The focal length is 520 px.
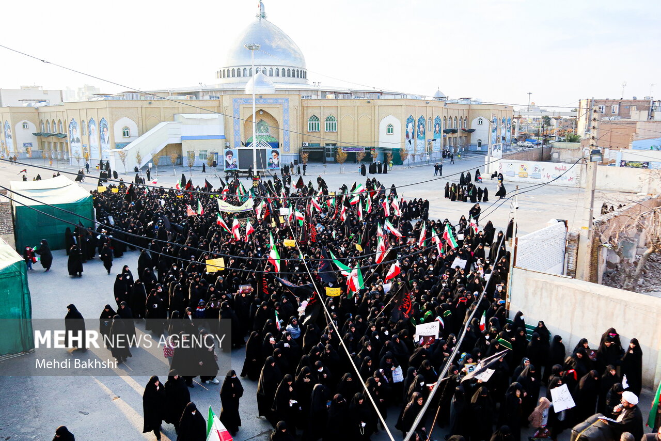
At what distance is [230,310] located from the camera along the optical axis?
9.04 metres

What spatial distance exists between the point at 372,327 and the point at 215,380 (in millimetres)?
2527

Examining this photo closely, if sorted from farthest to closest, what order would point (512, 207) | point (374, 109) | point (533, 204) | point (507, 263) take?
point (374, 109) > point (533, 204) > point (512, 207) > point (507, 263)

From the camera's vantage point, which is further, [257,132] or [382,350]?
[257,132]

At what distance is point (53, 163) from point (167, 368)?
1748 inches

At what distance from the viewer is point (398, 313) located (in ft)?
28.6

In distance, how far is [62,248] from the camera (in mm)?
15984

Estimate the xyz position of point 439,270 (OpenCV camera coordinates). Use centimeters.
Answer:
(245, 114, 1184)

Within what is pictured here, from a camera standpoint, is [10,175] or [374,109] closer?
[10,175]

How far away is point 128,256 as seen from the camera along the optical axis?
15.6 m

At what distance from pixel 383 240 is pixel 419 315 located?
11.0 ft

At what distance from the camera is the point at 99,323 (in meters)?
9.92

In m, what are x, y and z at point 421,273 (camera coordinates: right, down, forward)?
(1.93, 1.12, 11.14)

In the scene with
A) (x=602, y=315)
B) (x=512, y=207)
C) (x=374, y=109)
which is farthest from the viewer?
(x=374, y=109)

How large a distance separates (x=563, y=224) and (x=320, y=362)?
26.4 feet

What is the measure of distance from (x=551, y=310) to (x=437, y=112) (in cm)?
3970

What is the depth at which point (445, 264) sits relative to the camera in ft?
38.6

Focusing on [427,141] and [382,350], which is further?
[427,141]

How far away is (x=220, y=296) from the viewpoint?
977cm

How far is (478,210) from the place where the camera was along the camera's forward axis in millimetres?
18062

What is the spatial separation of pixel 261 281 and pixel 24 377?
4337mm

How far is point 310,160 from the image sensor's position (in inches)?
1727

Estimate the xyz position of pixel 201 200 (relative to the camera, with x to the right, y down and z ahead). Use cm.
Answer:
(-504, -79, 2045)
